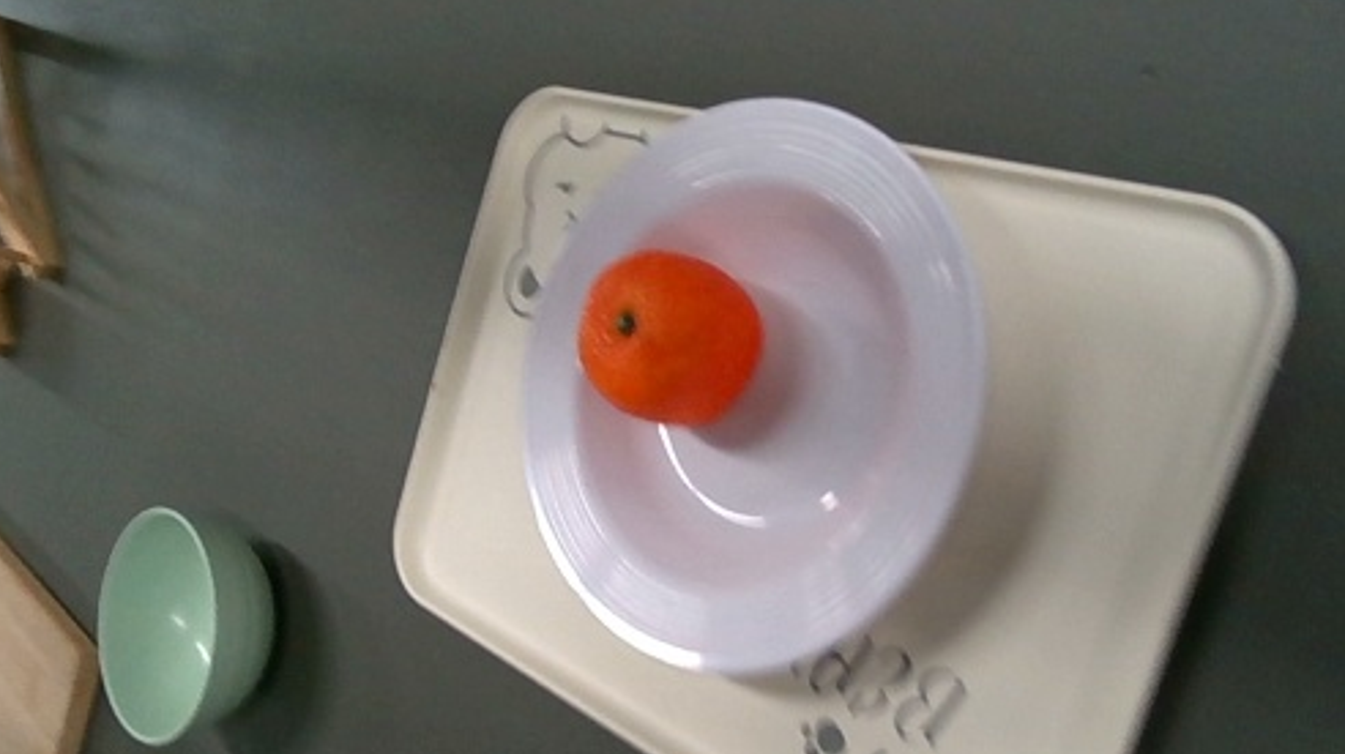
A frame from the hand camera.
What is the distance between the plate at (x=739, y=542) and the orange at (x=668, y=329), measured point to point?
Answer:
9.9 centimetres
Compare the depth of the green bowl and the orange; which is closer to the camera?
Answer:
the orange
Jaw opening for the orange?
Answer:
7.0 centimetres
